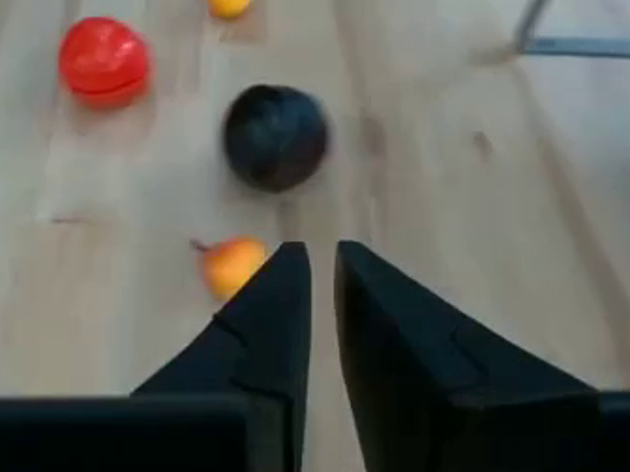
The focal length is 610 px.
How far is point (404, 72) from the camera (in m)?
0.42
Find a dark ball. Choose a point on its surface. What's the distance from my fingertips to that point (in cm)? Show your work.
Where the fingertips would meet: at (333, 278), depth ≈ 10.9 cm
Dark ball: at (276, 128), depth ≈ 30.7 cm
Ahead = object depth - fingertip depth = 30.7 - 10.9 = 19.8 cm
Right of the fingertips ≈ -0.9 cm
Down from the fingertips ≈ -4.2 cm
Total distance = √(ahead² + right² + down²) = √(19.8² + (-0.9)² + (-4.2)²) = 20.3 cm
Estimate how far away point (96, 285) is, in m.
0.31
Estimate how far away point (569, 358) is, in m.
0.30
